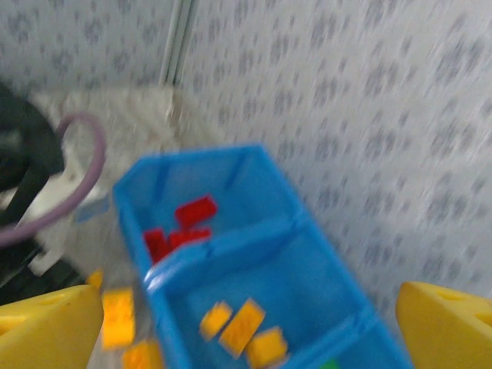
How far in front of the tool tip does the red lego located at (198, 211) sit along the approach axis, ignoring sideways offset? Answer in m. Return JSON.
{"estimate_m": 0.352}
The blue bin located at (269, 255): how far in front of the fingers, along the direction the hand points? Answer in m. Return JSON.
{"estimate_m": 0.311}
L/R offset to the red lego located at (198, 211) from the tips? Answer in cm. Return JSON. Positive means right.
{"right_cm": -7.8}
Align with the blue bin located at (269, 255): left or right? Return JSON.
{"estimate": "right"}
